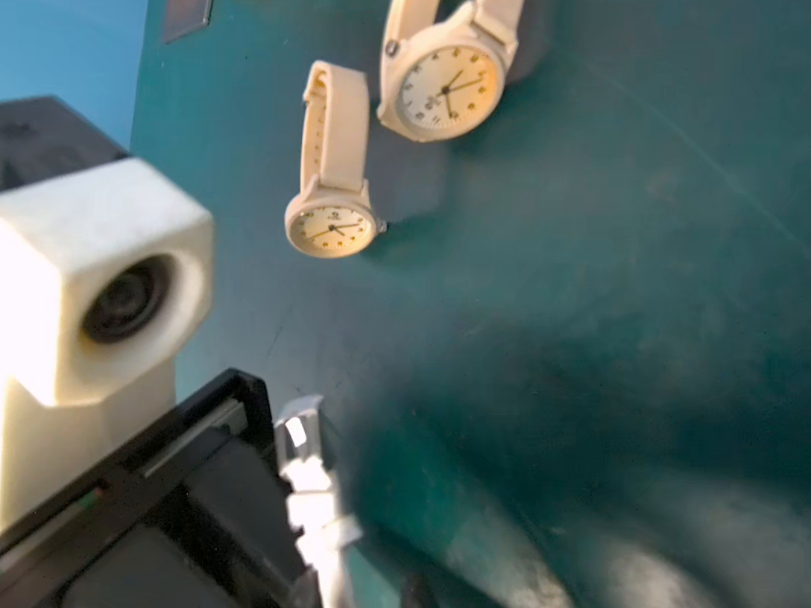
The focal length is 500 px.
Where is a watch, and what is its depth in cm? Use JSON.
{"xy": [446, 62], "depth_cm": 14.0}
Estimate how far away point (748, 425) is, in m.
0.093
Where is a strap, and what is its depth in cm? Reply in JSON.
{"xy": [337, 90], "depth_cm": 16.2}
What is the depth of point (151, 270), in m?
0.091
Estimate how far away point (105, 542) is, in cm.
11.1
